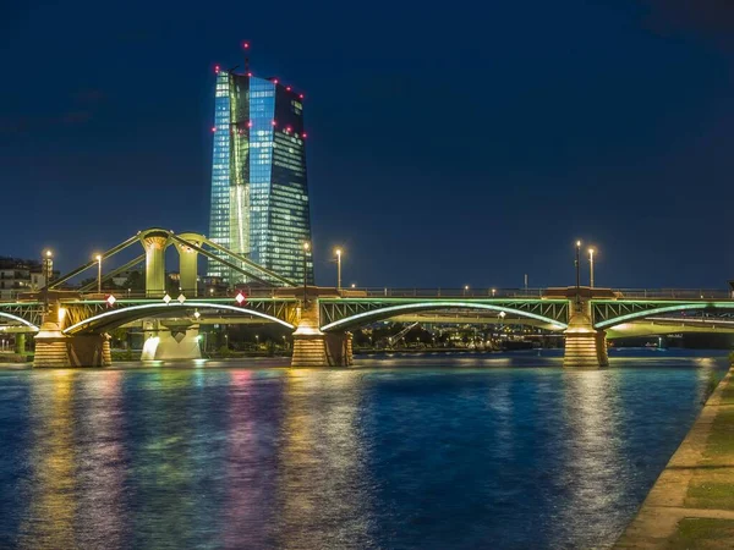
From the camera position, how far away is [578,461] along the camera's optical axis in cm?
3172

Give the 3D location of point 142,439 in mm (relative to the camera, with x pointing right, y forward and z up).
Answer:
(-8851, 40781, -6488)

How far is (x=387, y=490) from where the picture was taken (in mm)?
26797

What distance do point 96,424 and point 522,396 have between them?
88.8 ft

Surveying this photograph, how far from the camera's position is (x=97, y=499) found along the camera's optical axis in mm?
25688

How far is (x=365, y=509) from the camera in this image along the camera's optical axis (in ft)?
78.8

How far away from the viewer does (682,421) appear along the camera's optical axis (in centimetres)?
4456

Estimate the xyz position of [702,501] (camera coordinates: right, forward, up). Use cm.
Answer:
(560, 1725, -378)

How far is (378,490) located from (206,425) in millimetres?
21159

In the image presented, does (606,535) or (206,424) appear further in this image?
(206,424)

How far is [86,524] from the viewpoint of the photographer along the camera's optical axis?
22.3 metres

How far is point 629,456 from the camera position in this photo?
32.6 meters

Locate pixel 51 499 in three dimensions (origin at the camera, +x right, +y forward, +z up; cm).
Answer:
(-788, 2586, -561)

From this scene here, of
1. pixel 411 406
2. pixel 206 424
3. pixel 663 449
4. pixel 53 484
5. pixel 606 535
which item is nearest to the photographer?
pixel 606 535

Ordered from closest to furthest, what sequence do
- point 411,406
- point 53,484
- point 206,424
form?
point 53,484 < point 206,424 < point 411,406

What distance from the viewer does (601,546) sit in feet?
63.1

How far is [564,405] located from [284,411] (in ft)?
48.5

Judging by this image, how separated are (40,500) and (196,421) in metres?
23.5

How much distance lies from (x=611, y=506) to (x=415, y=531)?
16.2 ft

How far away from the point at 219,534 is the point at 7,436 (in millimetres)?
24828

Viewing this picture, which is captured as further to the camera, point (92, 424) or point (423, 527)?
point (92, 424)

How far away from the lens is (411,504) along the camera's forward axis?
2473cm
